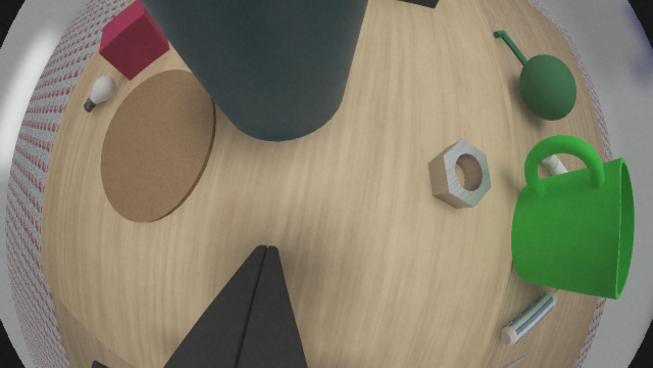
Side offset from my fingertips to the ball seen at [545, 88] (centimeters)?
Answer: My estimate is 19.4cm right.
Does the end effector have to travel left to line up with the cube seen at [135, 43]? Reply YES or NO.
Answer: YES
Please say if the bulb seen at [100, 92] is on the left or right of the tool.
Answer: The answer is left.
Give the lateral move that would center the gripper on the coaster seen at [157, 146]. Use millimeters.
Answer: For the coaster seen at [157, 146]: 74mm left.
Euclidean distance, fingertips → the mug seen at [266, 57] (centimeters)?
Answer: Approximately 8.3cm.
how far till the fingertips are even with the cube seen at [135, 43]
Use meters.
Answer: 0.060m along the approach axis.
